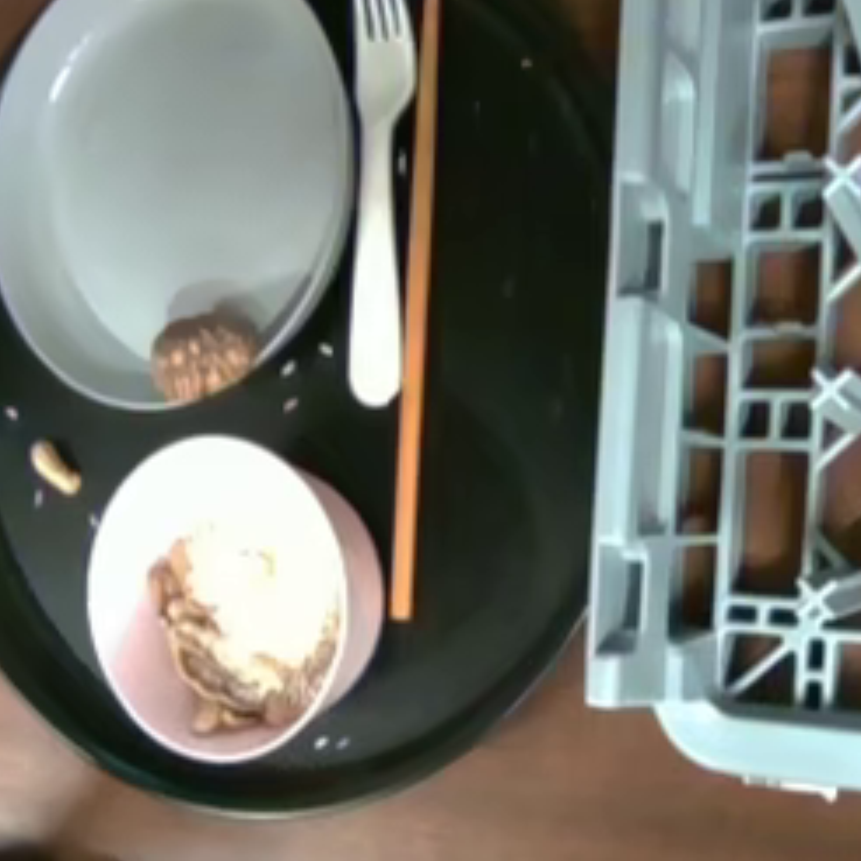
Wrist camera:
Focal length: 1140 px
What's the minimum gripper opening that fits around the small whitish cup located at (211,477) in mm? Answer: Maybe 119 mm.
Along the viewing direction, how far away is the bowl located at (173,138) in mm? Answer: Close to 477 mm.
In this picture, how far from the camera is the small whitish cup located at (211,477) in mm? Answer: 440 mm, roughly.
